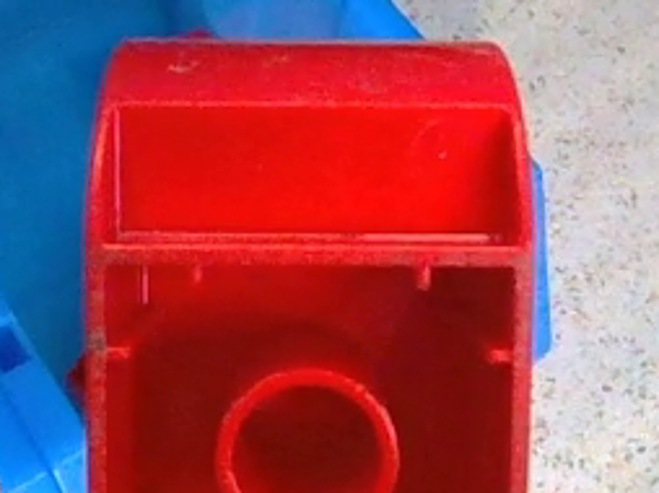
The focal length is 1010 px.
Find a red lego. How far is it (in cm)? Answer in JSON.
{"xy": [307, 219], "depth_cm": 7.6}
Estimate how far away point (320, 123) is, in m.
0.075
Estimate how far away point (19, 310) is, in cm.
35.0
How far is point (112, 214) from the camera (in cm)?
7.5
